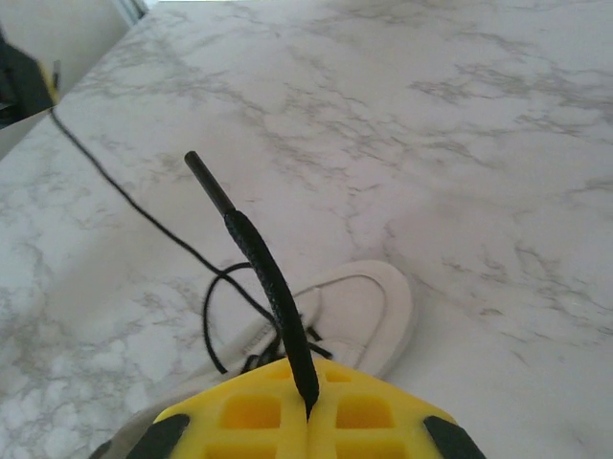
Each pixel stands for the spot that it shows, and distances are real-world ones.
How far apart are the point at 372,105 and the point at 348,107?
27 mm

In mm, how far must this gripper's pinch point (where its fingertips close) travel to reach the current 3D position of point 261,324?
159

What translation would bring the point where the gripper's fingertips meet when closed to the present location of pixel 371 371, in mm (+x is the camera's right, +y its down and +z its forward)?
(40, 50, 140)

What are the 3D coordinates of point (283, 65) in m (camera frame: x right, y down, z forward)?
(-0.031, -0.221, 0.496)

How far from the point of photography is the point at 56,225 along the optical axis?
450mm

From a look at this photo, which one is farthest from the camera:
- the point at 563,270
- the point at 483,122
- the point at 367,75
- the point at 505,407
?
the point at 367,75

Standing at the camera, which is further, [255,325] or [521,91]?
[521,91]

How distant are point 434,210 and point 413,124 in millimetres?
107

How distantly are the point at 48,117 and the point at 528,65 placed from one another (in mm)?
673

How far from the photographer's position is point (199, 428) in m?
0.061

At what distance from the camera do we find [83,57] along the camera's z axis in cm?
70.1

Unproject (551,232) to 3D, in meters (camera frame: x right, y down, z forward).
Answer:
(0.187, 0.000, 0.286)

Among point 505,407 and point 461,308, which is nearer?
point 505,407

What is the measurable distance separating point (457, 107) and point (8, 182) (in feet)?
1.958

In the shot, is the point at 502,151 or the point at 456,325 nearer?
the point at 456,325

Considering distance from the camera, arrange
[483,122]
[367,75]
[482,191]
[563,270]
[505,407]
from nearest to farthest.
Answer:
[505,407] → [563,270] → [482,191] → [483,122] → [367,75]

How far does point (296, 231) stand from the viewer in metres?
0.351

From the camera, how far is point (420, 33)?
1.482ft

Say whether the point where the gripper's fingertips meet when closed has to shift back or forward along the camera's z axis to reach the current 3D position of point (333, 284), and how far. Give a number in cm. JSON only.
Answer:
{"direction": "forward", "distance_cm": 16.9}

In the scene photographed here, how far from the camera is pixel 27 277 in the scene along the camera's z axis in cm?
41.7

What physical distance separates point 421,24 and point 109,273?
1.520 feet

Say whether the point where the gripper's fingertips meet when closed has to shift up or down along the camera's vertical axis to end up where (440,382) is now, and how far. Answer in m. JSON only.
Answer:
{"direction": "down", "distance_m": 0.066}

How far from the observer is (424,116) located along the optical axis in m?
0.382

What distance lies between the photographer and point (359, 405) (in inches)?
2.84

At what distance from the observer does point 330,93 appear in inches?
17.30

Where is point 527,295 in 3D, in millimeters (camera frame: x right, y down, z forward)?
(158, 45, 268)

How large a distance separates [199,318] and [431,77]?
34.4 cm
